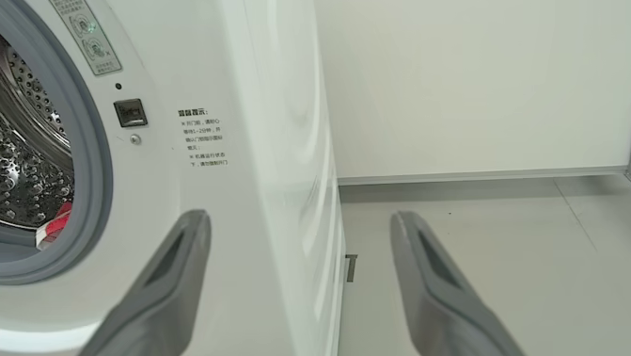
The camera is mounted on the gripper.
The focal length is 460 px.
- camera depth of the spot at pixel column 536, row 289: 0.727 m.
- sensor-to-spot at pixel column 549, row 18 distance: 0.784 m.
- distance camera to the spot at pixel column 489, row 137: 0.880 m.
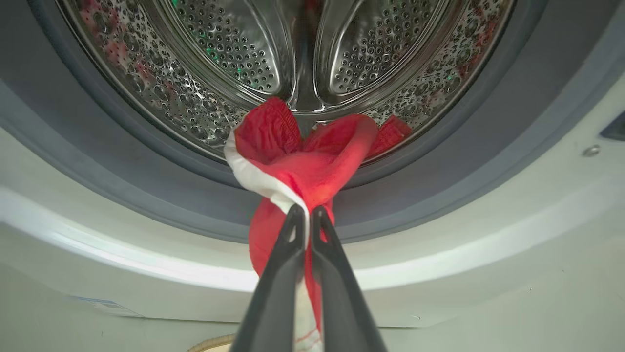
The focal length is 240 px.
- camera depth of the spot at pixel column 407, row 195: 0.176 m.
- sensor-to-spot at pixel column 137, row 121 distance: 0.186 m.
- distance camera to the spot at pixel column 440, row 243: 0.172 m.
